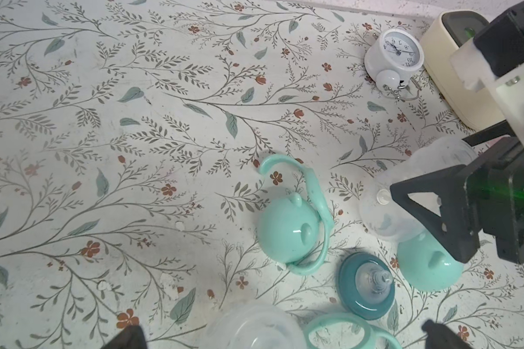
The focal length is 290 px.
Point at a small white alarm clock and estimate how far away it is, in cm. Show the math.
Position in the image: (394, 59)
Opposite edges: (373, 43), (412, 76)
Apparent size = sqrt((412 - 373)^2 + (76 - 43)^2) = 51 px
True size ≈ 7.7 cm
Depth = focal length * true size / apparent size = 290 * 7.7 / 51 = 43.8 cm
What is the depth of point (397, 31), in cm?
47.4
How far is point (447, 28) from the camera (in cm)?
48.8
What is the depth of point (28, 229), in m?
0.283
